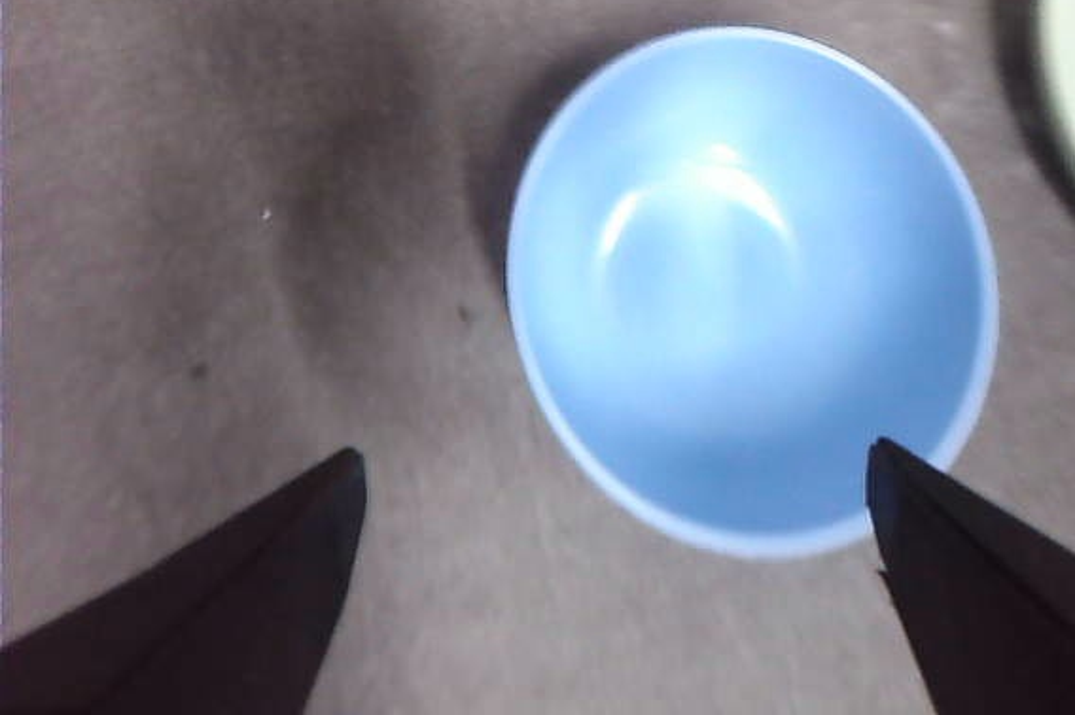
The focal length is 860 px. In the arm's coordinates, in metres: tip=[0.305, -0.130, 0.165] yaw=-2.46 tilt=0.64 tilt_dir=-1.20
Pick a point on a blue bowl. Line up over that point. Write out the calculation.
Blue bowl: at (754, 280)
Going straight down, the gripper lands at: (522, 473)
Gap right in the picture ~ 0.073 m
Gap up in the picture ~ 0.059 m
Picture right, in the arm's axes = (cos(yaw), sin(yaw)) = (cos(-2.46), sin(-2.46)) = (-0.777, -0.630)
Picture up, in the arm's axes = (-sin(yaw), cos(yaw)) = (0.630, -0.777)
Move = gap right * picture right + gap up * picture up = 0.073 * (-0.777, -0.630) + 0.059 * (0.630, -0.777) = (-0.020, -0.092) m
Goal = tip + move = (0.305, -0.130) + (-0.020, -0.092) = (0.285, -0.222) m
Length of the move = sqrt((-0.020)**2 + (-0.092)**2) = 0.094 m
Lined up to begin with (within 0.02 m)? 0.094 >= 0.02, so no
